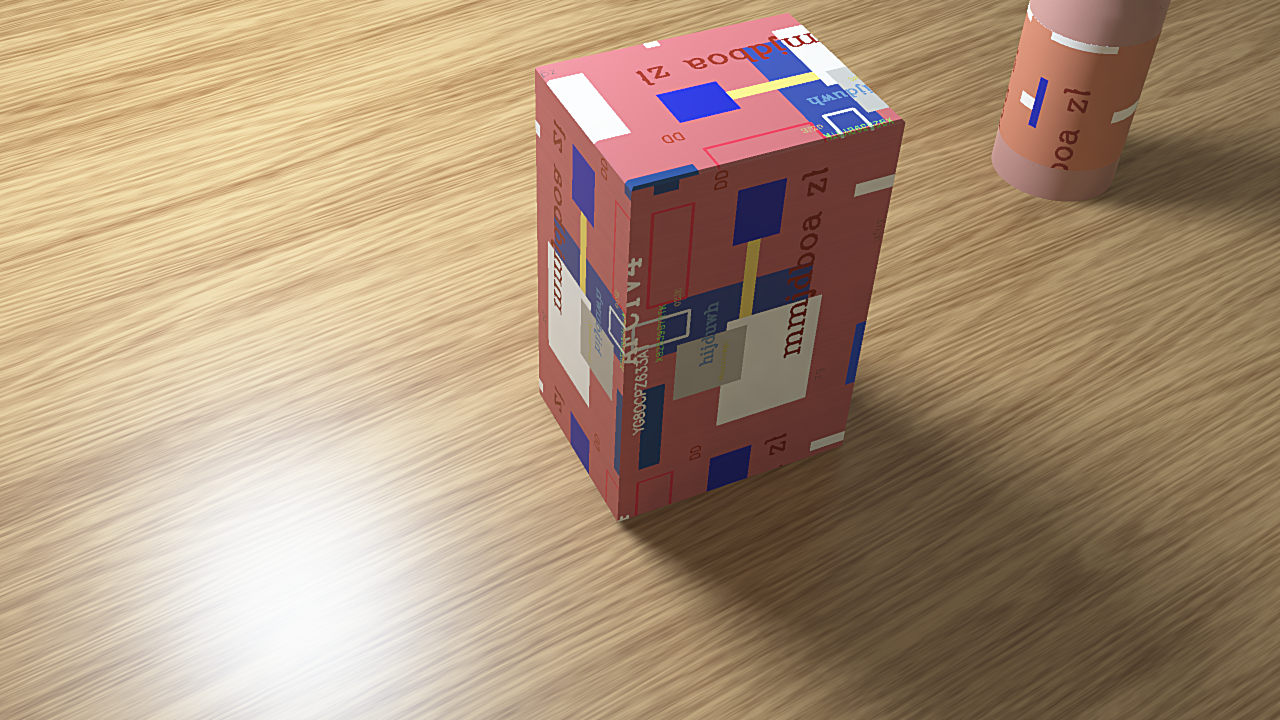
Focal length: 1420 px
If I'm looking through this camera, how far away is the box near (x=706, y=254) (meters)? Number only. 0.375
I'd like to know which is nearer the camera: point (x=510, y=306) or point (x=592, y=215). point (x=592, y=215)
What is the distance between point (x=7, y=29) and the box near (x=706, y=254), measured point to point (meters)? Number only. 0.411
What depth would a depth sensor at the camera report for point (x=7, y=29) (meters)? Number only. 0.631
